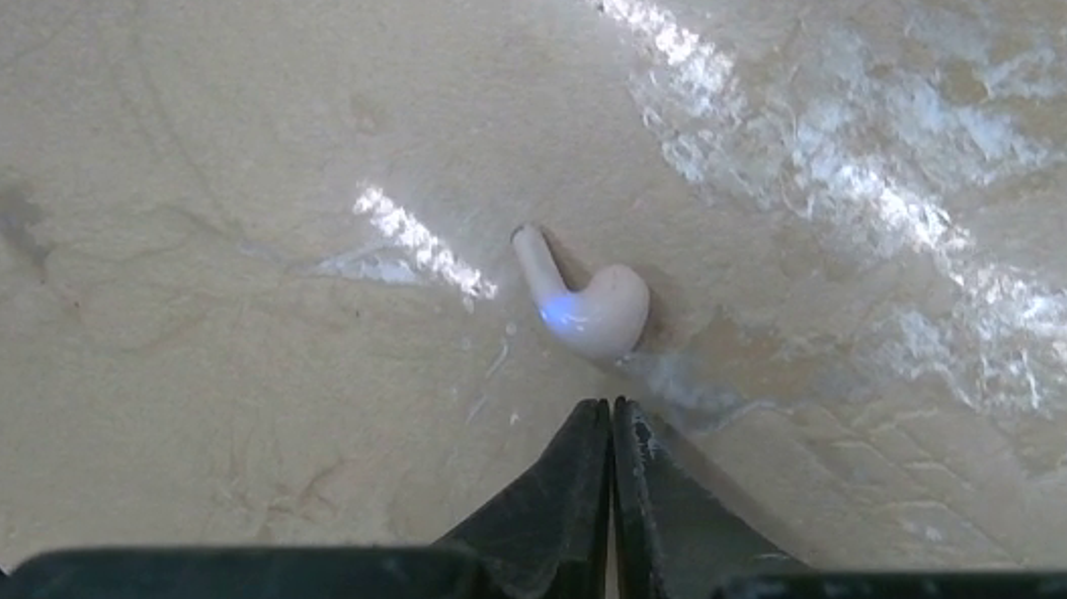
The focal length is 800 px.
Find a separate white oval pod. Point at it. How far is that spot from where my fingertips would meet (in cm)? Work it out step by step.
Where the fingertips would meet: at (607, 417), depth ≈ 14.9 cm
Separate white oval pod: at (596, 320), depth ≈ 14.6 cm
Ahead = object depth − fingertip depth = 14.6 − 14.9 = -0.3 cm
Right of the fingertips ≈ -0.2 cm
Down from the fingertips ≈ -1.8 cm
Straight-line distance = √(ahead² + right² + down²) = √((-0.3)² + (-0.2)² + (-1.8)²) = 1.8 cm
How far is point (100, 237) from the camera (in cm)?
18.0
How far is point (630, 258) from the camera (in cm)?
15.1
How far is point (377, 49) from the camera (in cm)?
16.2
